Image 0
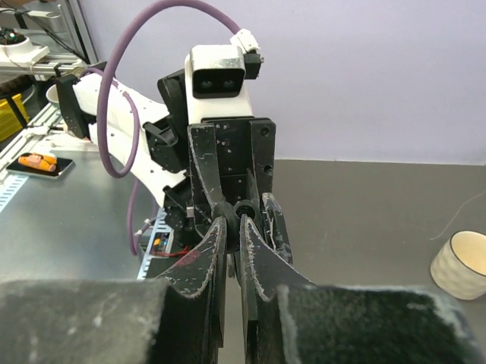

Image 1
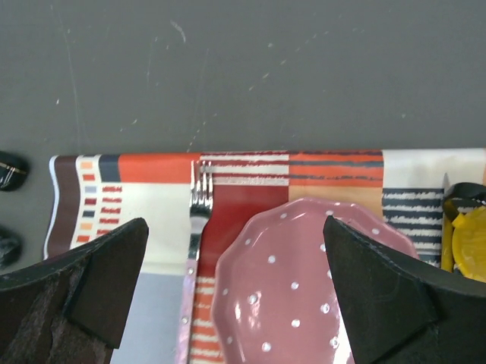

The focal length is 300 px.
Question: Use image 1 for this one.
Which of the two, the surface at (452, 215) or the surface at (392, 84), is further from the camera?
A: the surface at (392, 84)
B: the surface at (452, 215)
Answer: A: the surface at (392, 84)

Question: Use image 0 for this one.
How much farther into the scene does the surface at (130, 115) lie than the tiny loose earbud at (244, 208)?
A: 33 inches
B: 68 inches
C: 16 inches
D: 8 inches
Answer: D: 8 inches

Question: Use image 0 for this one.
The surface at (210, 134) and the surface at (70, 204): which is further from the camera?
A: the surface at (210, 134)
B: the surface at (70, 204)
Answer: B: the surface at (70, 204)

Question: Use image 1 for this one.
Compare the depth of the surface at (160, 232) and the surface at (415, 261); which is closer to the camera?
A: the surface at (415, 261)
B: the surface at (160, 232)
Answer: A: the surface at (415, 261)

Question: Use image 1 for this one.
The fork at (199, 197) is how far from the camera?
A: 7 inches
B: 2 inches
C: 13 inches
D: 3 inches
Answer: C: 13 inches

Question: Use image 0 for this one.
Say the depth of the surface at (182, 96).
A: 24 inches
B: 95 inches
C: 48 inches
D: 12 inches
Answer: D: 12 inches

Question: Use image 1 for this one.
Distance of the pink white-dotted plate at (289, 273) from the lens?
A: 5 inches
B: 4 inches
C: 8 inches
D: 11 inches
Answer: D: 11 inches

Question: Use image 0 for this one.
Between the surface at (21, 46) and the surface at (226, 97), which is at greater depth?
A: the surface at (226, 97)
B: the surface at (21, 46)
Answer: B: the surface at (21, 46)

